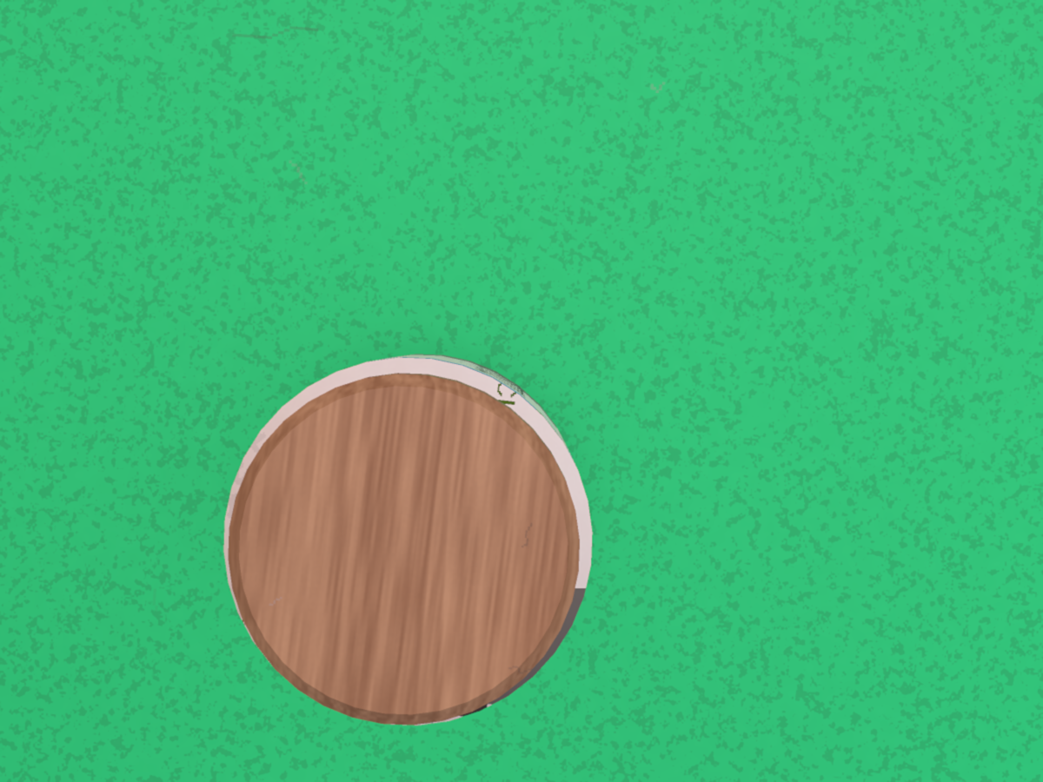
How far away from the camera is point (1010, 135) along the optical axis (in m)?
0.582

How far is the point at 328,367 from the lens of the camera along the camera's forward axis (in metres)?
0.582

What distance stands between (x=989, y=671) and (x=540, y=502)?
0.498 feet

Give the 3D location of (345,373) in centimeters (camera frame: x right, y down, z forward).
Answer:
(-3.0, -0.3, 48.9)

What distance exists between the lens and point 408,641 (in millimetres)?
470

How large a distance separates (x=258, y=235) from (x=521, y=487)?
0.436 ft

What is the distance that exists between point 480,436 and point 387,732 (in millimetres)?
132

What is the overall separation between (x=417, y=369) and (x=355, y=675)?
2.13 inches

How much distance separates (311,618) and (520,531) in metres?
0.037

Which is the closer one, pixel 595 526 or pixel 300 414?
pixel 300 414

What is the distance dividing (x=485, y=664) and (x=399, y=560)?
2.2 cm

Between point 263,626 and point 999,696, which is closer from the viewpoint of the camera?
point 263,626

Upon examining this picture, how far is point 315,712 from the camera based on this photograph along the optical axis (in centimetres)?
58.4

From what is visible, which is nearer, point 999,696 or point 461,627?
point 461,627

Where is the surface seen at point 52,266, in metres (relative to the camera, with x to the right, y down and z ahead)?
(-0.095, -0.025, 0.582)

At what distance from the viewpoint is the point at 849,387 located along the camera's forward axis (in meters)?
0.583

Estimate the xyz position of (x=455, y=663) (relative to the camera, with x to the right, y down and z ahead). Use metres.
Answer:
(-0.011, 0.045, 0.471)

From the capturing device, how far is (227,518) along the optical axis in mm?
490

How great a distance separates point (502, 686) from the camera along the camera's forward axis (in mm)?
471

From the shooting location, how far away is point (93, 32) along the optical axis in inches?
22.87

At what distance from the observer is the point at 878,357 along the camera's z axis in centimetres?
58.3
